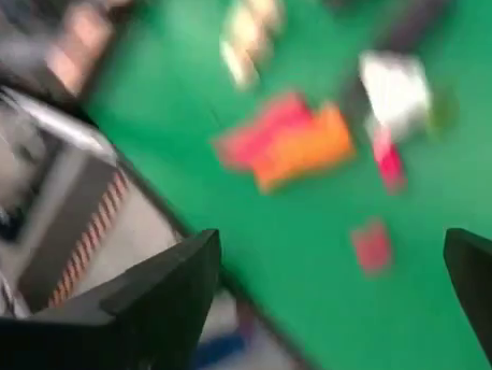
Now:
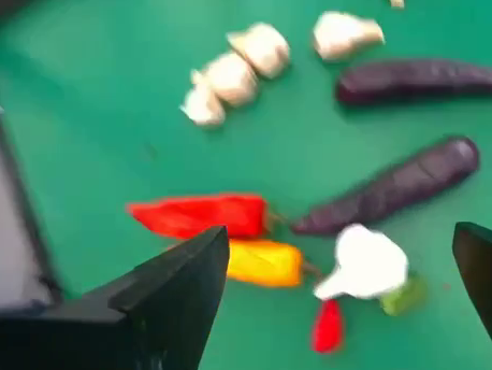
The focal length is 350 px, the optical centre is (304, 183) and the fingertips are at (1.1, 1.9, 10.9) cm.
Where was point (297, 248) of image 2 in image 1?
[334, 104]
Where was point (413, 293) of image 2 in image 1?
[447, 112]
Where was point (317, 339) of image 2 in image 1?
[386, 183]
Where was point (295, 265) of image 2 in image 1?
[339, 122]
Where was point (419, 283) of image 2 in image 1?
[450, 100]
